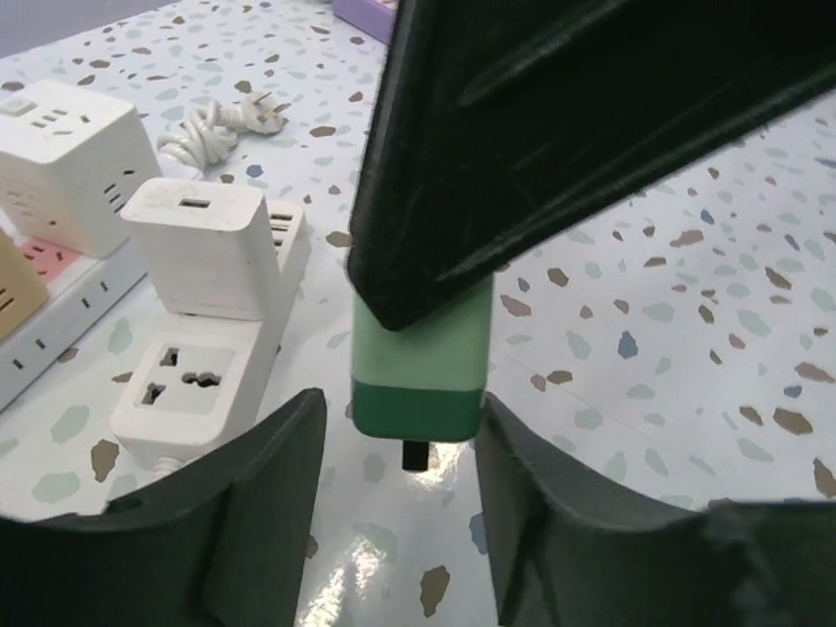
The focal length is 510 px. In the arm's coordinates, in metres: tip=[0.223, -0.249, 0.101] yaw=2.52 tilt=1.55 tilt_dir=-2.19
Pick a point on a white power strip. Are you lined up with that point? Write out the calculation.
White power strip: at (88, 288)
Spot straight below the gripper: (398, 401)
Error right in the image ≈ -0.166 m
Error up in the image ≈ 0.106 m
Image right, in the arm's axes = (cos(yaw), sin(yaw)) = (cos(2.52), sin(2.52)) = (-0.813, 0.582)
Image up, in the arm's axes = (-sin(yaw), cos(yaw)) = (-0.582, -0.813)
Move = error right * image right + error up * image up = -0.166 * (-0.813, 0.582) + 0.106 * (-0.582, -0.813) = (0.073, -0.183) m
Target = tip + move = (0.223, -0.249) + (0.073, -0.183) = (0.296, -0.432) m
Distance to move = sqrt(0.073^2 + (-0.183)^2) = 0.197 m
Lined up (within 0.02 m)? 0.197 >= 0.02, so no
